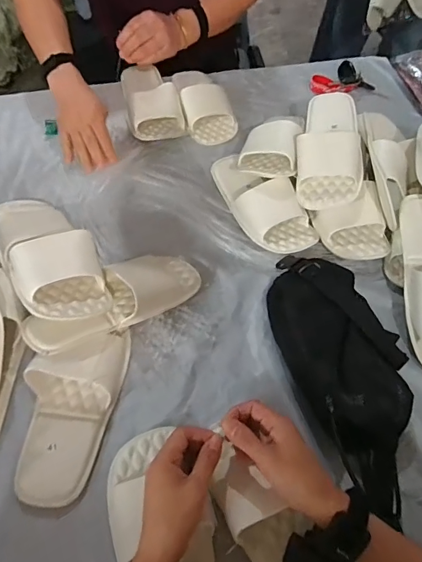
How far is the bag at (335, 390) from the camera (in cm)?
52.2
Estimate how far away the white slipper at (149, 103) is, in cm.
77.9
